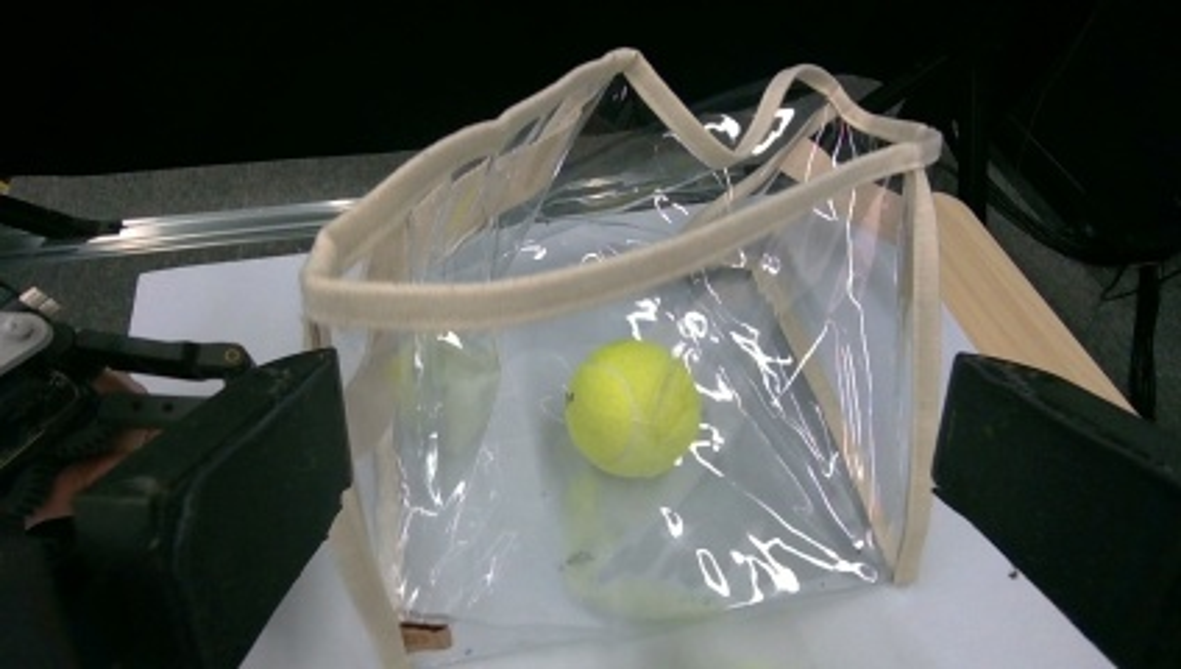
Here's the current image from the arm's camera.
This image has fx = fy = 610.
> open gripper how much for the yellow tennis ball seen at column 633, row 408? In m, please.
Something like 0.065 m.
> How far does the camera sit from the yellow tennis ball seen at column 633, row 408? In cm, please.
27.4 cm.
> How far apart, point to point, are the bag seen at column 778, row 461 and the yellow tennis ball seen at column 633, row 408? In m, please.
Best guess: 0.105 m.
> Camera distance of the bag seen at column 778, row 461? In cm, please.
Around 32.9 cm.
